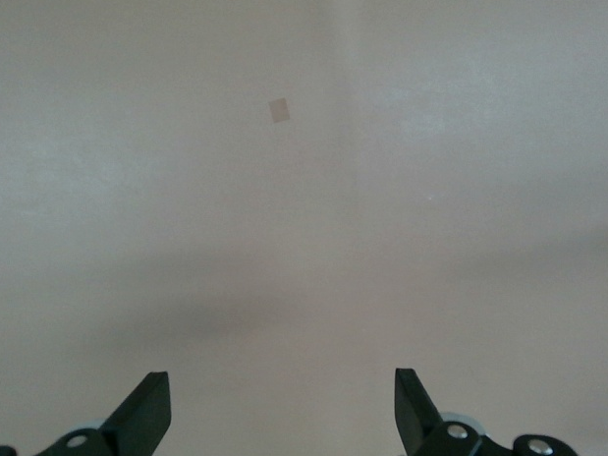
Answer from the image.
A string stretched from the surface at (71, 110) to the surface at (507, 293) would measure 68.0 centimeters.
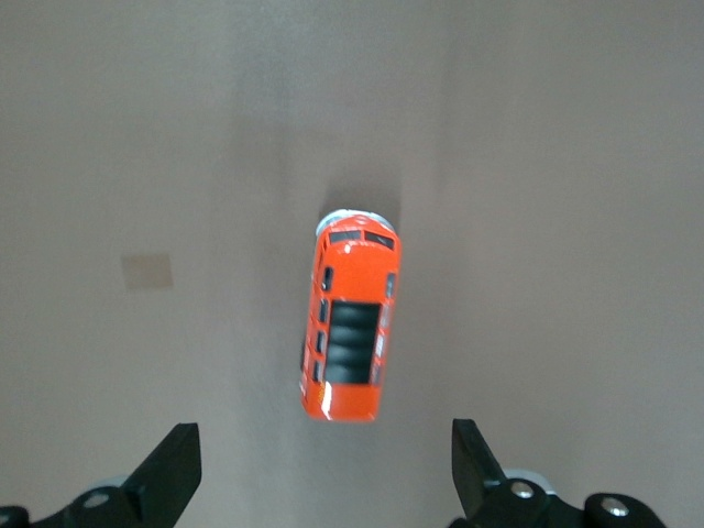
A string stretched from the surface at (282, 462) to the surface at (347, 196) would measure 19.7 centimeters.
